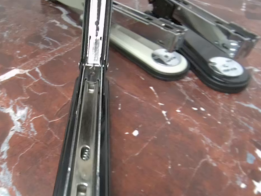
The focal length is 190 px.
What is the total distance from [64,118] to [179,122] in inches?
3.68

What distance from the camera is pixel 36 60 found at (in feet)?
0.664

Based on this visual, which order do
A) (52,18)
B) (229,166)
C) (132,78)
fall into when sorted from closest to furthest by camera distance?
(229,166), (132,78), (52,18)

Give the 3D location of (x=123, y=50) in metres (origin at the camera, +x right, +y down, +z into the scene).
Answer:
(-0.011, -0.049, 0.228)

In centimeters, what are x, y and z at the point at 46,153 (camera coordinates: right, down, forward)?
(-6.1, 3.8, 12.7)

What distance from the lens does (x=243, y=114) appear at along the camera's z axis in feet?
0.626

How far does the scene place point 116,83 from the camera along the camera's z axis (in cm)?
19.5

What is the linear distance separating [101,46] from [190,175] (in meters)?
0.108

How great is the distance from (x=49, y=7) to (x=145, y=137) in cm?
26.0

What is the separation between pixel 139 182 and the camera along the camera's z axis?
128 millimetres

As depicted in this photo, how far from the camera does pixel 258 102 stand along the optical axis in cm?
20.4

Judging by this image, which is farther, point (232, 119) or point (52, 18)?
point (52, 18)

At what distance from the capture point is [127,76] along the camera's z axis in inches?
8.09

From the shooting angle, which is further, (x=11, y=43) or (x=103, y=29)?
(x=11, y=43)

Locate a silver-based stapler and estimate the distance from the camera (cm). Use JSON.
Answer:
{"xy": [131, 40], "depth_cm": 23.2}

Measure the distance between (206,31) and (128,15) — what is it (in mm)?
76

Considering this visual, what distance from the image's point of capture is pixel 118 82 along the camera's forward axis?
0.196m

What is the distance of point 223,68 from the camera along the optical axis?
0.699ft
